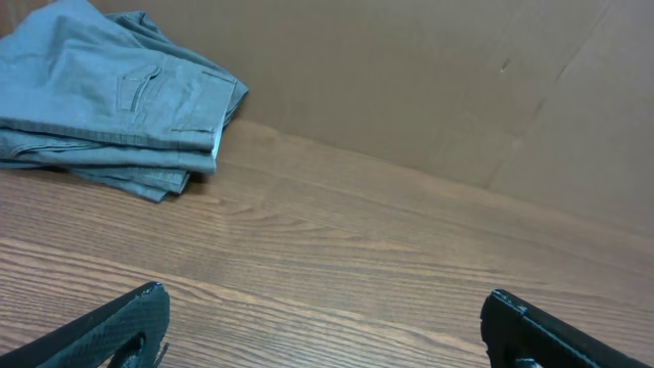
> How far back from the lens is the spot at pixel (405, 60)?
I'd say 0.540 m.
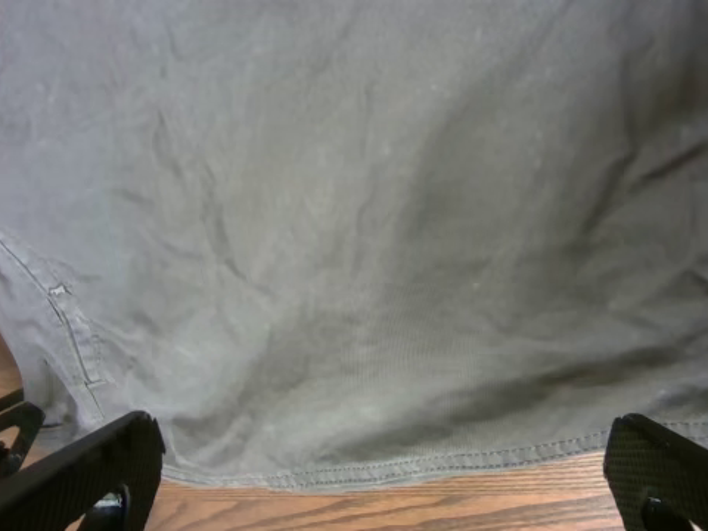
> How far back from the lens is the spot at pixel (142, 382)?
I'd say 0.305 m.
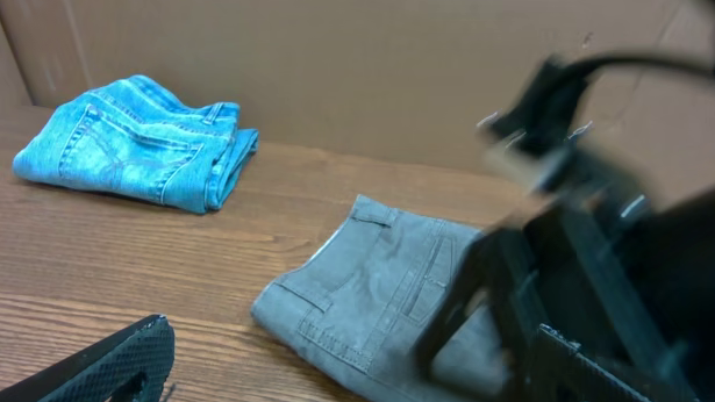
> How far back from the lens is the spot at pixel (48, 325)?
I'd say 0.270 m.
